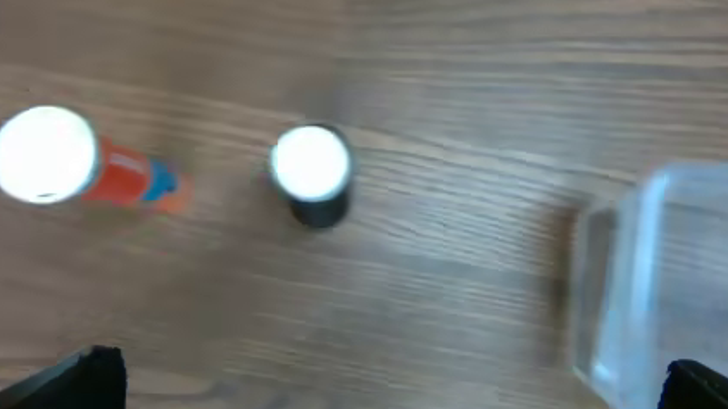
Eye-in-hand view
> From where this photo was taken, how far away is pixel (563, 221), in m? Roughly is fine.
0.34 m
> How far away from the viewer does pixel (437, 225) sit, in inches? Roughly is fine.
13 in
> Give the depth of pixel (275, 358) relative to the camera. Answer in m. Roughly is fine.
0.33 m
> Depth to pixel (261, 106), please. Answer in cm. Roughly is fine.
34 cm
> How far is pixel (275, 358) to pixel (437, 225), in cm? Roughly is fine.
12 cm
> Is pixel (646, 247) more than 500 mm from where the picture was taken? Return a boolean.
False
